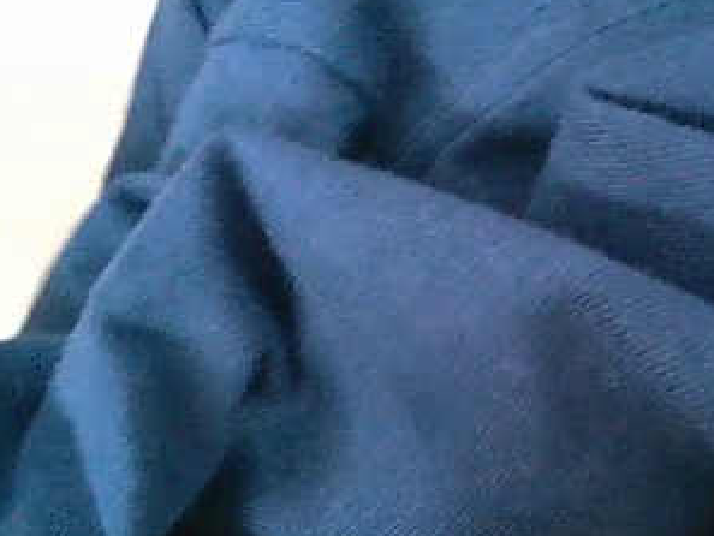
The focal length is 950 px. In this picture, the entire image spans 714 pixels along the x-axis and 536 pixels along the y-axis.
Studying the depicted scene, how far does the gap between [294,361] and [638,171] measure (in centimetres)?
4.4

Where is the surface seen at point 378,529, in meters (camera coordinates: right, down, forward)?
(0.002, 0.028, 0.099)

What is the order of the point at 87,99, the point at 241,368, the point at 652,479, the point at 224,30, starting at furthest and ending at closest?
the point at 87,99 → the point at 224,30 → the point at 241,368 → the point at 652,479

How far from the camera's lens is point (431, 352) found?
9.6 cm

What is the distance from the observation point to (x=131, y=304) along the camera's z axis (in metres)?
0.113

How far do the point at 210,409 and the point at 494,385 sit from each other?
0.115ft

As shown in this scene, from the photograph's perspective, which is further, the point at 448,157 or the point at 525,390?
the point at 448,157

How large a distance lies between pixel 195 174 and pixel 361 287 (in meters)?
0.027

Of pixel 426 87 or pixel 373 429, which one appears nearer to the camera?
pixel 373 429

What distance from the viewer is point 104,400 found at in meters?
0.110

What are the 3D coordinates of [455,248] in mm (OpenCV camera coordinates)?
(10, -2, 95)

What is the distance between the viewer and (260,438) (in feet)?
0.364

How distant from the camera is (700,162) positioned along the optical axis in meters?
0.090

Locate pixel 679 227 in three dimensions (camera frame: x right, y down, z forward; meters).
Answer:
(0.033, -0.004, 0.092)

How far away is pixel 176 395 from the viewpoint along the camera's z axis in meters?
0.110

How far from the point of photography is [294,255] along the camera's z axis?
10.7cm

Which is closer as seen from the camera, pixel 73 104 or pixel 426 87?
pixel 426 87

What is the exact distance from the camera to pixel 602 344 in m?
0.086

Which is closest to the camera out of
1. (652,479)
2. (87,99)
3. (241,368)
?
(652,479)

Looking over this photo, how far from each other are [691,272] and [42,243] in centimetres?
18.6

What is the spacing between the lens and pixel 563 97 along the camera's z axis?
110 mm

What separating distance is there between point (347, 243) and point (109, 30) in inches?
5.87

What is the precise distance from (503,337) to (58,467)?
0.058m
